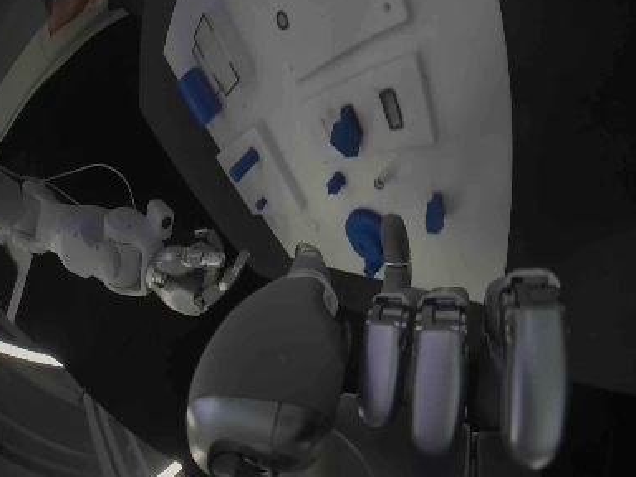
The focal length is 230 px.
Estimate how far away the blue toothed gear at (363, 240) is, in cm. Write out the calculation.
Real span ≈ 7.2 cm
Edge pixels: (361, 209), (366, 275)
Apparent span = √((366 − 361)² + (275 − 209)²) = 66 px
Distance = focal length × real span / apparent span = 230 × 7.2 / 66 = 25.1 cm
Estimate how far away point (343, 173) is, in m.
0.220
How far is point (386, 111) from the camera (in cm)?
14.2
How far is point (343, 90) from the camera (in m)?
0.146
